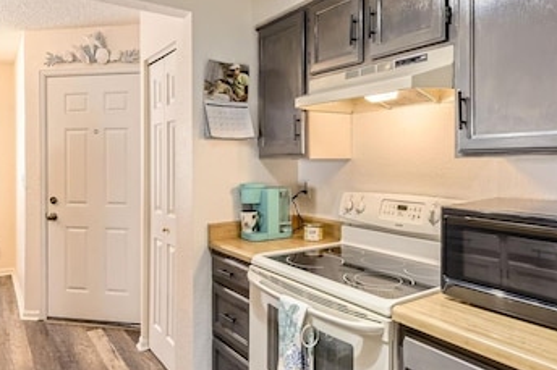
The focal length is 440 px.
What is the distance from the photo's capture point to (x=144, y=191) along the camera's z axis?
10.3 ft

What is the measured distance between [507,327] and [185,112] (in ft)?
6.02

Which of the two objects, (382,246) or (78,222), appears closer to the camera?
(382,246)

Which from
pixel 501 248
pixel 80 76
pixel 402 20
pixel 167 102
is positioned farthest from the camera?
pixel 80 76

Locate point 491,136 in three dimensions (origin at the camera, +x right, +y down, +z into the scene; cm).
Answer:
(70, -16, 149)

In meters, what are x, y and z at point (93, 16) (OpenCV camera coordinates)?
(-1.47, -1.33, 3.38)

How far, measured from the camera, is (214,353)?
2.54 metres

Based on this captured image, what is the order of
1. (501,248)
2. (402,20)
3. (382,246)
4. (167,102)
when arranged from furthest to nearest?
(167,102) > (382,246) > (402,20) > (501,248)

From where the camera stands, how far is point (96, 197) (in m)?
3.74

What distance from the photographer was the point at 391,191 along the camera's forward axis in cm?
222

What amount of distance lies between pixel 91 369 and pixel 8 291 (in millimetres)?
2335

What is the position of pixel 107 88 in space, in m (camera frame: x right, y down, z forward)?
(-1.46, -0.83, 3.68)

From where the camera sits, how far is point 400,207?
6.76ft

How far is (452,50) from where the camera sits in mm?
1571

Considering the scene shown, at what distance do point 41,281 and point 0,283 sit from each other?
154 centimetres

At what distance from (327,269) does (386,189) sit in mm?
546

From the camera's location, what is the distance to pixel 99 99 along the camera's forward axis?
146 inches

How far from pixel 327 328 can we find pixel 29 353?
256 centimetres

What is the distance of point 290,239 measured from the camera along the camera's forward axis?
253 centimetres

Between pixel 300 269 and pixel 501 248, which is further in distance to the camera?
pixel 300 269

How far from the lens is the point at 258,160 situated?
8.74 ft

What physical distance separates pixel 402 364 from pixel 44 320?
340cm
